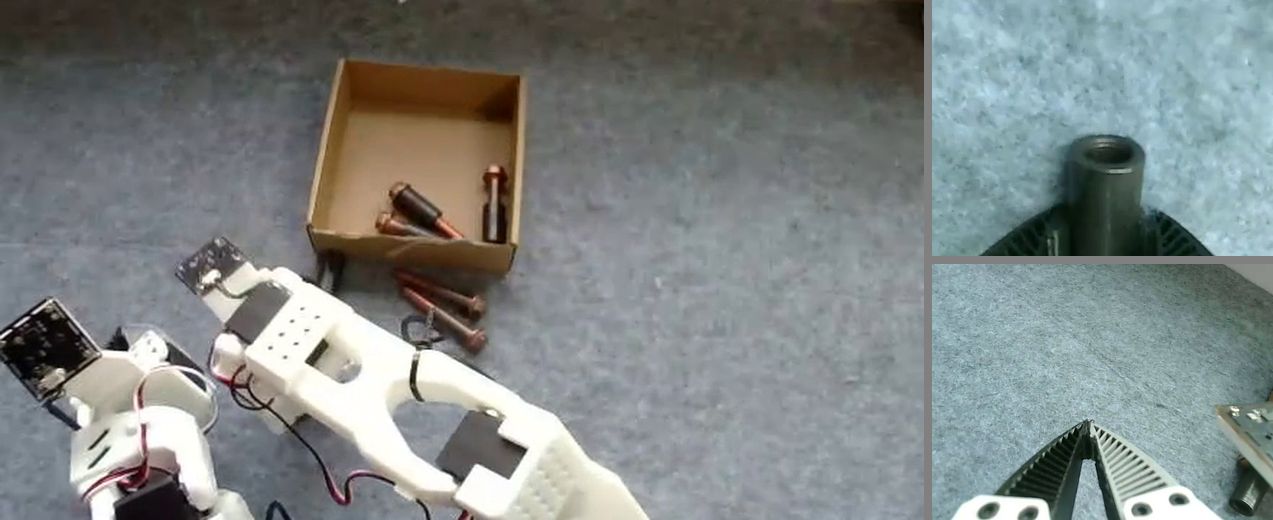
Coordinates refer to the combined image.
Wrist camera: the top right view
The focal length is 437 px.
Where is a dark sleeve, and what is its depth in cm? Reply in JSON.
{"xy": [1106, 189], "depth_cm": 9.8}
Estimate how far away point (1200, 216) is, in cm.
11.9
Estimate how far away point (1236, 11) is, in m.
0.096
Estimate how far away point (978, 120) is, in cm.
10.8
